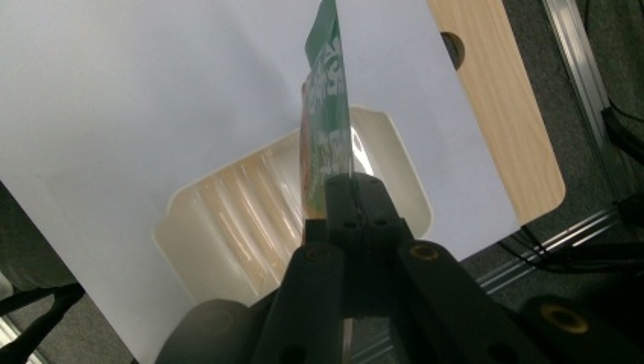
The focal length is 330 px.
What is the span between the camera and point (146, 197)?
14.61 inches

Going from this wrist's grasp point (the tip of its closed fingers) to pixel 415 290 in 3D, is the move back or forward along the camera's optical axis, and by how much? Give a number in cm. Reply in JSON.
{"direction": "back", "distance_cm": 4.9}

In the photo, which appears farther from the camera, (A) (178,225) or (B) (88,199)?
(B) (88,199)

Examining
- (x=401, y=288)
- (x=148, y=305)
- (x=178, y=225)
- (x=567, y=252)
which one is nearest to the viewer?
(x=401, y=288)

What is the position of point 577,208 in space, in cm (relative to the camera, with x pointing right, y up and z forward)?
(90.9, -9.6, 116.1)

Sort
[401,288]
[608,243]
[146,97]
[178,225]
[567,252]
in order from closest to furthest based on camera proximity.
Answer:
[401,288] → [178,225] → [146,97] → [608,243] → [567,252]

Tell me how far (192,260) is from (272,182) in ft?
0.375

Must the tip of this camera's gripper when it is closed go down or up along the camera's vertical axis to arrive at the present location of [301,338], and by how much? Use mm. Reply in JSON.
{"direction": "down", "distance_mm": 18}

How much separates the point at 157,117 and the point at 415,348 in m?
0.364

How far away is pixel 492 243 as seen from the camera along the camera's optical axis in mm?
417

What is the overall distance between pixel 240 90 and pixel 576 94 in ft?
3.908

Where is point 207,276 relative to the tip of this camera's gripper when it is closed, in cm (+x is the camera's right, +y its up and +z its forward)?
(-12.3, -8.9, 21.8)

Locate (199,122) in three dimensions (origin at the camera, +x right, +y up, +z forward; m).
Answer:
(-0.133, 0.065, 0.359)

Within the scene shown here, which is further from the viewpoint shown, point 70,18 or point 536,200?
point 536,200

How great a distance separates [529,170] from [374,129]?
234 millimetres

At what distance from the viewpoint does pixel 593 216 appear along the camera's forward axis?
3.830ft

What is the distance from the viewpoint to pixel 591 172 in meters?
1.137

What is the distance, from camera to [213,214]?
364 millimetres

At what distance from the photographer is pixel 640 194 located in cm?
113.9

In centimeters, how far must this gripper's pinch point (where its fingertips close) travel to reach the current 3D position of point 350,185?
0.9

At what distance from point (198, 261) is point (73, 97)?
218 mm

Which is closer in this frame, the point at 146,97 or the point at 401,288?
the point at 401,288

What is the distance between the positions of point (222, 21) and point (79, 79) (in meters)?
0.161

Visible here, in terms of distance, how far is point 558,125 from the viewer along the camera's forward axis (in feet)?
3.607

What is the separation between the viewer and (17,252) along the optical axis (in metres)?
0.476

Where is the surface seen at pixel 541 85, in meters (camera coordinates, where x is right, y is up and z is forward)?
(0.719, 0.314, 1.071)

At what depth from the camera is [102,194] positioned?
367mm
